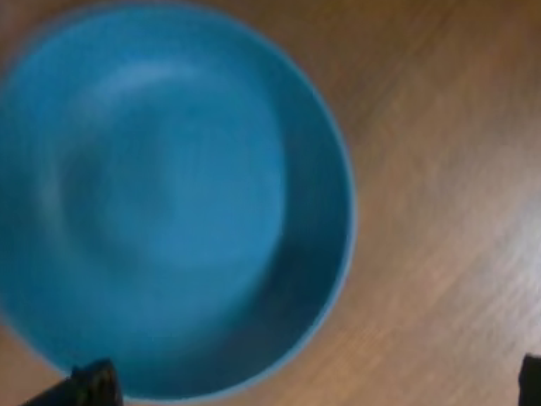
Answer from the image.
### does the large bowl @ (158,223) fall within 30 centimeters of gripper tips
Yes.

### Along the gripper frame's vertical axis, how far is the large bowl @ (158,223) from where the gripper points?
4.5 centimeters down.

